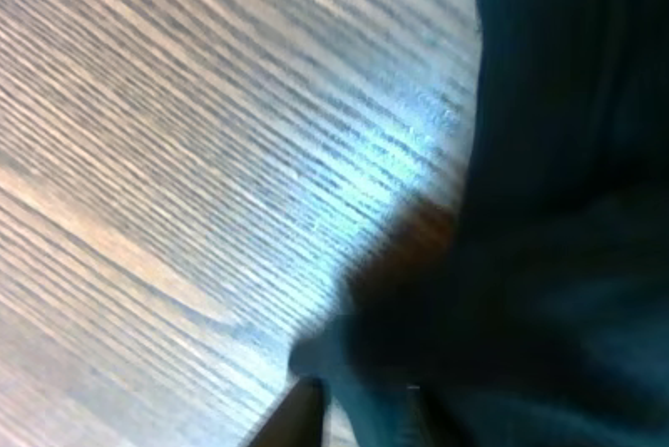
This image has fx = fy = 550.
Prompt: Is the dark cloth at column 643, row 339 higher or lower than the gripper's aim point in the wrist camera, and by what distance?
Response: Shift 0.7 centimeters up to line up.

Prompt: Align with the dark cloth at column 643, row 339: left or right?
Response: It's right for the dark cloth at column 643, row 339.

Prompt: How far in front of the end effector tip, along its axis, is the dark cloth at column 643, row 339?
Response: Around 0.9 centimeters to go.

